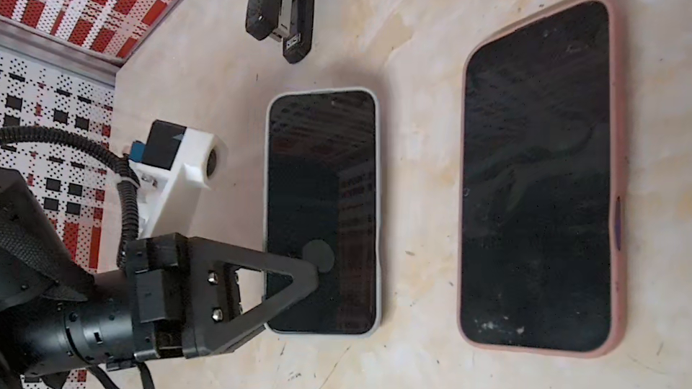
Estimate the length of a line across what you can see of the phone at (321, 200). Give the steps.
Real size ≈ 15.4 cm
Opposite edges: (321, 91), (323, 334)
Size in pixels = √((323 - 321)² + (334 - 91)²) = 243 px
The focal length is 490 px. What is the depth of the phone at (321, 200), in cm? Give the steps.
Distance from the camera = focal length × real size / size in pixels = 490 × 15.4 / 243 = 31.1 cm
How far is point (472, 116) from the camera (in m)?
0.255
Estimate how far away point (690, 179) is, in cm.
18.9
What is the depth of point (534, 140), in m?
0.227
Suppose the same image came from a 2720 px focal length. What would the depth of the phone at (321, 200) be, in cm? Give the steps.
Distance from the camera = focal length × real size / size in pixels = 2720 × 15.4 / 243 = 172.4 cm
